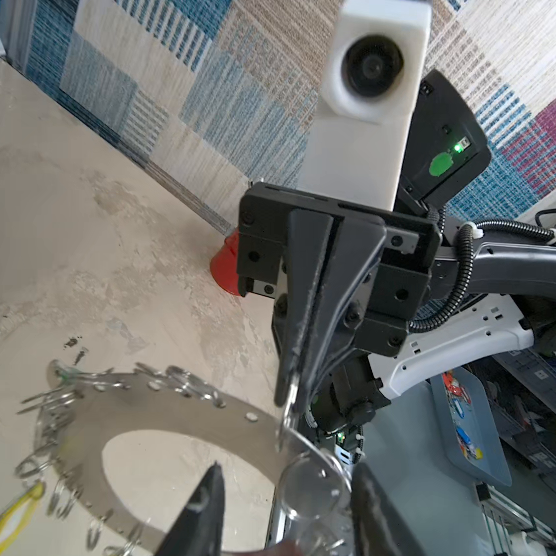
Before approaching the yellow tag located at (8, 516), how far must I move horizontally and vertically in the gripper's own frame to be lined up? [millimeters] The gripper should go 224 mm left and 191 mm down.
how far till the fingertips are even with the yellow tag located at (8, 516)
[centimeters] 10.5 cm more.
